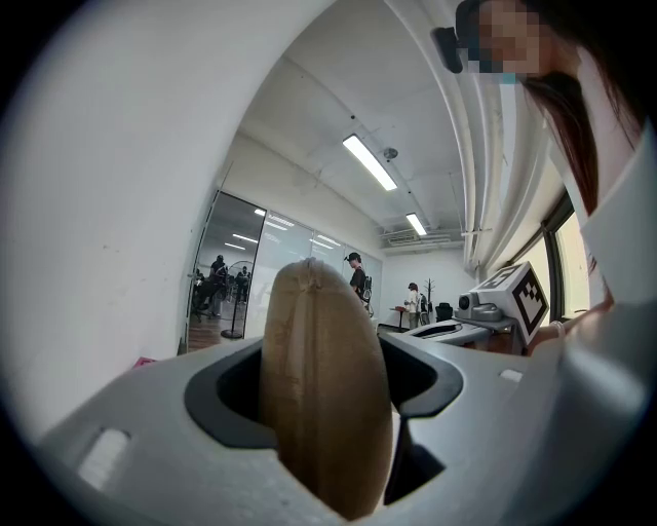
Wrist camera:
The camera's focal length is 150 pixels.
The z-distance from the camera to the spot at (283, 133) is two hundred nineteen centimetres.
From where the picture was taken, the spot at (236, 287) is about two hundred seventy centimetres away.
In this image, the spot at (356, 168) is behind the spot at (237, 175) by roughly fifty-three centimetres.
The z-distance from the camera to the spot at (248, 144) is two hundred thirty-five centimetres.
